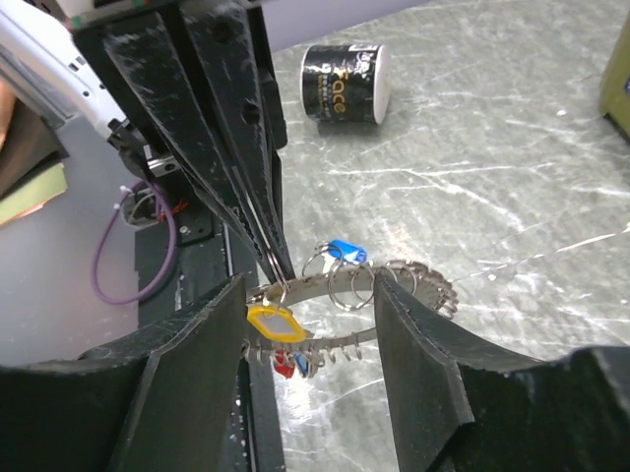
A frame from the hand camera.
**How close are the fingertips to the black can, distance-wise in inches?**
Around 15.8 in, I'd say.

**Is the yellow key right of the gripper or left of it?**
Left, as far as I can tell.

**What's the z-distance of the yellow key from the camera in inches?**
About 7.5 in.

